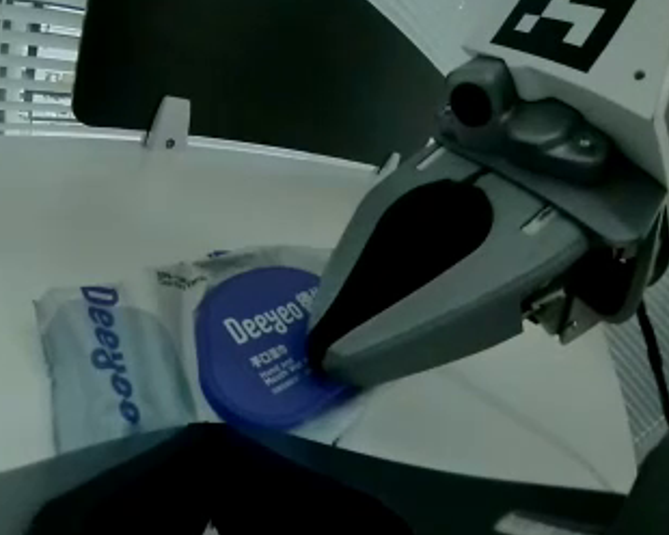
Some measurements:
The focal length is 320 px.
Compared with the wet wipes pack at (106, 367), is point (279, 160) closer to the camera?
no
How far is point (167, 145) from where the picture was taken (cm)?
29.8 cm
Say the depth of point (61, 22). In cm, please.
16.9 cm
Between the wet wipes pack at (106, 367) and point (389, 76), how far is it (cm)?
61.0 cm
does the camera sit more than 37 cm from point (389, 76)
yes
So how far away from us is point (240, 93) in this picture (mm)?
342 mm
